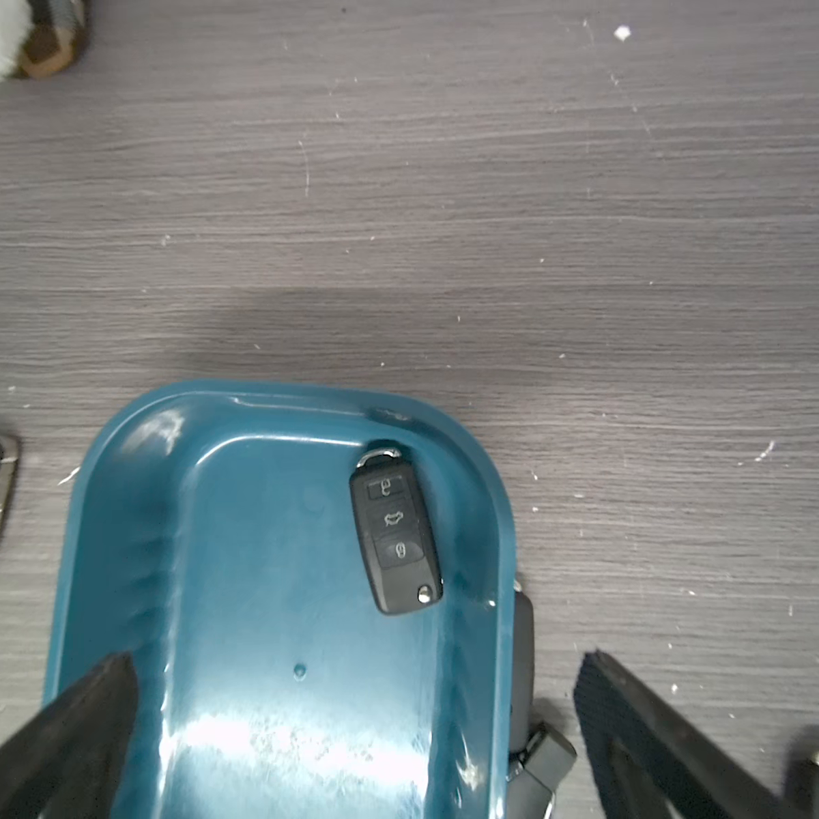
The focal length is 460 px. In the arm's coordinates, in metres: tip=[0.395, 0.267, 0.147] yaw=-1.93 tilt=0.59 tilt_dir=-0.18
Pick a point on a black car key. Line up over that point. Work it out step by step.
Black car key: pixel (400, 561)
Spot straight below the gripper: (402, 567)
Error right in the picture: about -0.001 m
Error up in the picture: about 0.002 m
Picture right, in the arm's axes = (cos(yaw), sin(yaw)) = (cos(-1.93), sin(-1.93)) = (-0.352, -0.936)
Picture up, in the arm's axes = (-sin(yaw), cos(yaw)) = (0.936, -0.352)
Move = error right * picture right + error up * picture up = -0.001 * (-0.352, -0.936) + 0.002 * (0.936, -0.352) = (0.002, 0.000) m
New position = tip + move = (0.395, 0.267) + (0.002, 0.000) = (0.397, 0.267) m
Distance to move = sqrt(0.002^2 + 0.000^2) = 0.002 m
Lined up before the move (within 0.02 m)? 0.002 < 0.02, so yes
